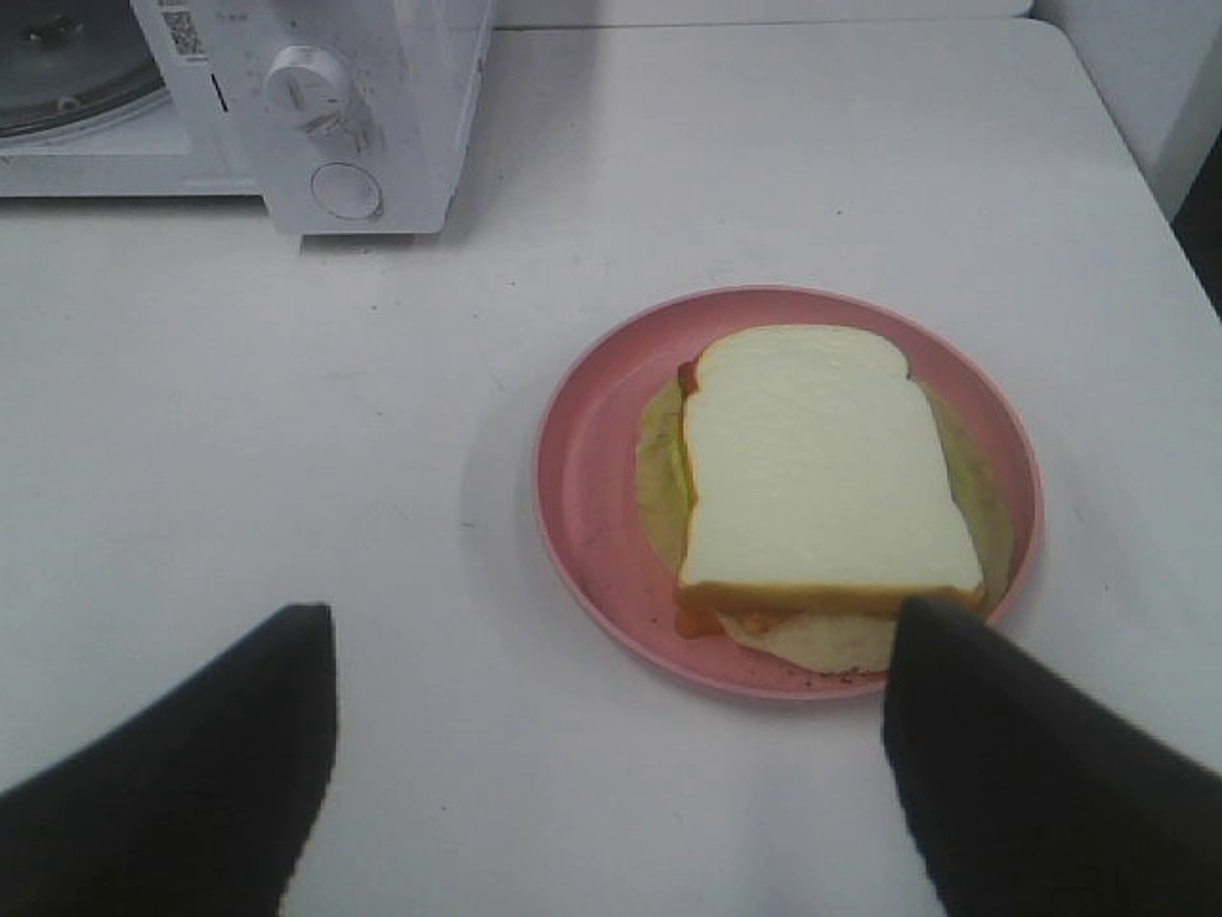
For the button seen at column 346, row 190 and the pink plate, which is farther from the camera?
The button lies farther out.
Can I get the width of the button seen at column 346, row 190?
Close to 0.035 meters.
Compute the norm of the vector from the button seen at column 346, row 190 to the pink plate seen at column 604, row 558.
Roughly 0.245 meters in a straight line.
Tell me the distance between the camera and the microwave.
Around 0.445 meters.
